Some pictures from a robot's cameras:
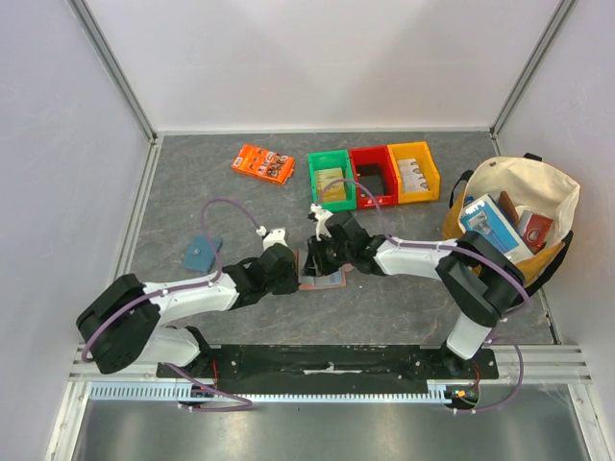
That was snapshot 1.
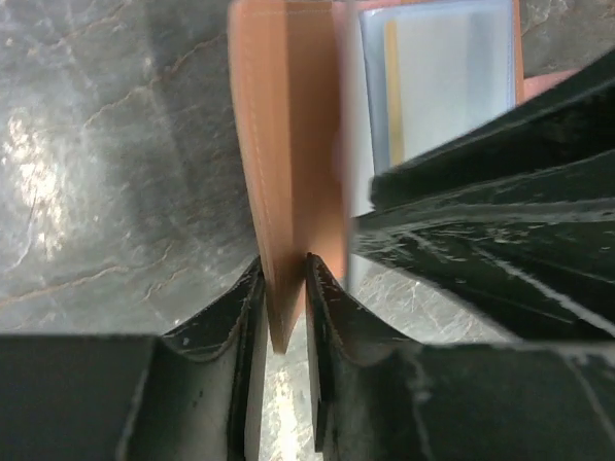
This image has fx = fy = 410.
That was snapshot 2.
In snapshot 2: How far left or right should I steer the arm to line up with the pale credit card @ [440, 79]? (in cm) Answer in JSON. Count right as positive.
{"right_cm": 6.2}

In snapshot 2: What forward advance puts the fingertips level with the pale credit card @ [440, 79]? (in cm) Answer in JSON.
{"estimate_cm": 6.5}

